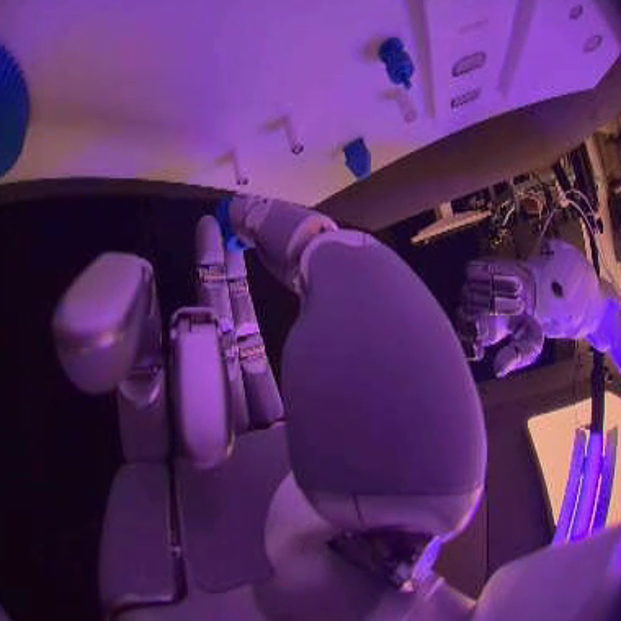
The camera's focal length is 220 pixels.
distance from camera to point <196, 80> (meters) = 0.065
closest to lens, point <224, 89> or point <116, 188> = point <224, 89>
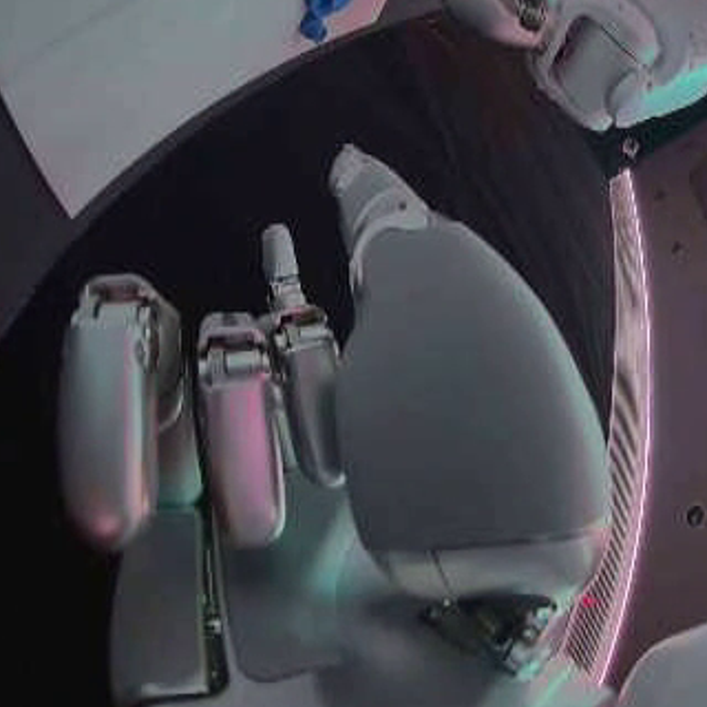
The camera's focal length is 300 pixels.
distance from camera to point <599, 235> (meters) = 1.237
closest to lens, point <566, 197> or point <131, 82> = point <131, 82>
